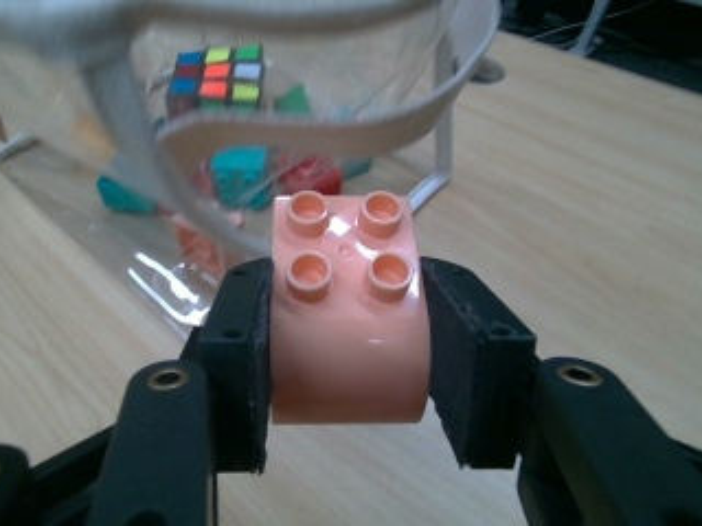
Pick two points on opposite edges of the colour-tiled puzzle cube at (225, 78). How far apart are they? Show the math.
Real size ≈ 5.6 cm
Opposite edges: (169, 84), (263, 75)
Size in the image = sqrt((263 - 169)^2 + (84 - 75)^2) = 94 px
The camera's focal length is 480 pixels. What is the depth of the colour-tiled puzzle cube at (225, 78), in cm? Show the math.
Distance from the camera = focal length * real size / size in the image = 480 * 5.6 / 94 = 28.6 cm
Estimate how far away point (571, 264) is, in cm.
27.3
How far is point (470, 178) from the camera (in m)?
0.318
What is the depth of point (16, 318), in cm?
24.2
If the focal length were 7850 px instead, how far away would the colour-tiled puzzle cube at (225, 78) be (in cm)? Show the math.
Distance from the camera = focal length * real size / size in the image = 7850 * 5.6 / 94 = 467.7 cm
